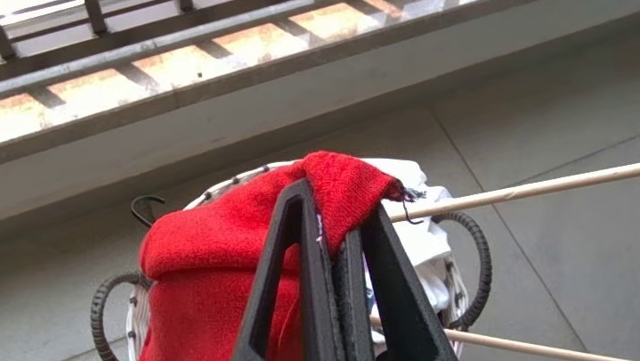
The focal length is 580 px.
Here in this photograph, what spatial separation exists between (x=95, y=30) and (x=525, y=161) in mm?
815

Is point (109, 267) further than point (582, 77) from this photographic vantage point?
No

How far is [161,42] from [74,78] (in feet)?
0.451

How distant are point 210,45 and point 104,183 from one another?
0.295m

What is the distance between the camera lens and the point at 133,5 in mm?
818

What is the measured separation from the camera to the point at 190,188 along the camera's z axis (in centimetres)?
106.2

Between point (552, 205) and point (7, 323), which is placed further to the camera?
point (552, 205)

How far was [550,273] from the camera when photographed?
105.3 centimetres

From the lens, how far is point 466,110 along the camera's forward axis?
3.956ft

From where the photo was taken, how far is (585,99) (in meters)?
1.245

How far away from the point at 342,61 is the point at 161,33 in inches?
11.48

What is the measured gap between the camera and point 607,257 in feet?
3.549

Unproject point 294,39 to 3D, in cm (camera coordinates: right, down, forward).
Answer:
(-4.3, -21.3, 89.6)

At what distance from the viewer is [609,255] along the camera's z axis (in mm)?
1083

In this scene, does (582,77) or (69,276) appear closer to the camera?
(69,276)

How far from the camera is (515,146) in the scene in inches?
46.32

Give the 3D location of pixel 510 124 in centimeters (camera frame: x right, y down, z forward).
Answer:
(37.5, -11.0, 119.9)

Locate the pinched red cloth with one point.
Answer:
(201,274)
